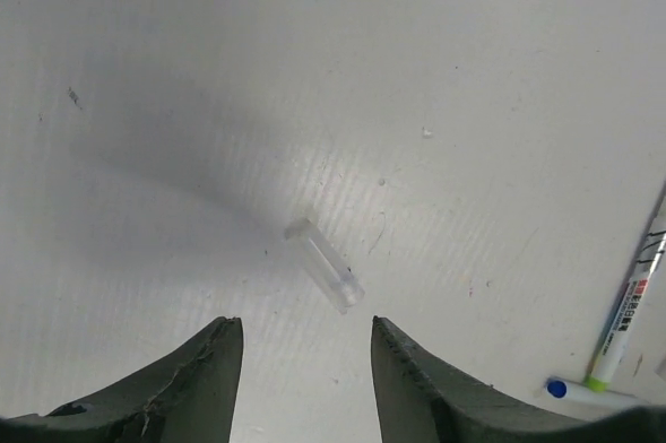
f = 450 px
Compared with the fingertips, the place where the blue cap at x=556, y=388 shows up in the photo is lower.
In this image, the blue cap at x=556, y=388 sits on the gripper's right.
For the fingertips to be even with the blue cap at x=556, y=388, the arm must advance 28mm.
